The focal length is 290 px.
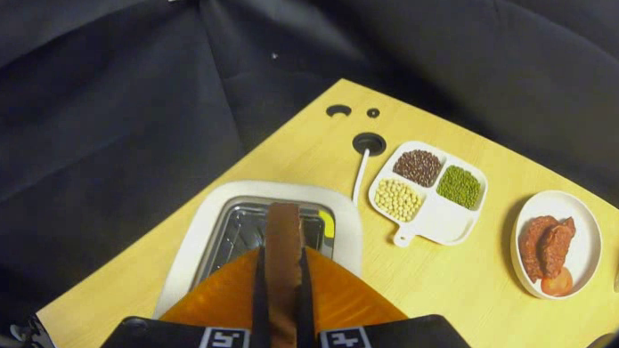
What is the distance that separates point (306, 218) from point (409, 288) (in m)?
0.21

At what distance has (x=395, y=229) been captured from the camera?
37.0 centimetres

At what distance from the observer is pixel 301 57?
674 millimetres

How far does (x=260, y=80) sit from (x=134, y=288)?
676 mm

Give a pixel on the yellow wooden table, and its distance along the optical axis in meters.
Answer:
(467, 279), 0.315 meters

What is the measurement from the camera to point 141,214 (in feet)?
2.54

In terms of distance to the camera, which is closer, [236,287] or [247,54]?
[236,287]

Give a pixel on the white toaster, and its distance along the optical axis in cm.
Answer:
[208,226], 20.0 cm

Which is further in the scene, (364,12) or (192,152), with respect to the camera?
(192,152)

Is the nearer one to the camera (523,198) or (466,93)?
(523,198)

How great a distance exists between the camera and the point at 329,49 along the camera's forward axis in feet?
1.98

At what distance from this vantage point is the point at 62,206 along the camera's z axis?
0.57 meters

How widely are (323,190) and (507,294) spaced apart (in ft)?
1.04

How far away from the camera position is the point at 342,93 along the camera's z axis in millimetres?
578

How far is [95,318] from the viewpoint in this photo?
26.8 cm

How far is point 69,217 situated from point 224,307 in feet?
2.62

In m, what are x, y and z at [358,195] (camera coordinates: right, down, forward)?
(0.068, 0.035, 0.402)

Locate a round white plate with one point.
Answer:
(556, 245)

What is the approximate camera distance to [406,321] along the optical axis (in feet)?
0.25

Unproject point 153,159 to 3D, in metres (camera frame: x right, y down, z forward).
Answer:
(-0.428, -0.035, 0.725)
